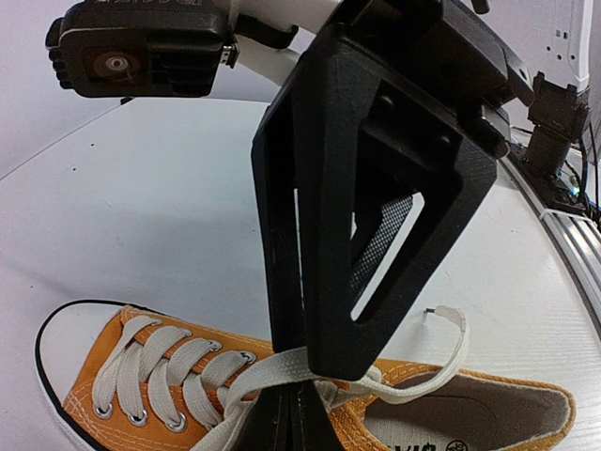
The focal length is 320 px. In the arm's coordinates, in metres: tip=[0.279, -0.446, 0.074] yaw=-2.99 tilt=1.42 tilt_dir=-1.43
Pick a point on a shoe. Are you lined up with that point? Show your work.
Shoe: pixel (134, 378)
Where the gripper would land if lowered straight down: (293, 381)
Gap right in the image: about -0.063 m
Gap up in the image: about 0.005 m
Image right, in the arm's axes = (cos(yaw), sin(yaw)) = (cos(-2.99), sin(-2.99)) = (-0.989, -0.151)
Image up, in the arm's axes = (-sin(yaw), cos(yaw)) = (0.151, -0.989)
Move = gap right * image right + gap up * image up = -0.063 * (-0.989, -0.151) + 0.005 * (0.151, -0.989) = (0.063, 0.005) m
Goal = tip + move = (0.279, -0.446) + (0.063, 0.005) = (0.342, -0.441) m
Distance to move = sqrt(0.063^2 + 0.005^2) = 0.063 m
Lined up (within 0.02 m)? 0.063 >= 0.02, so no
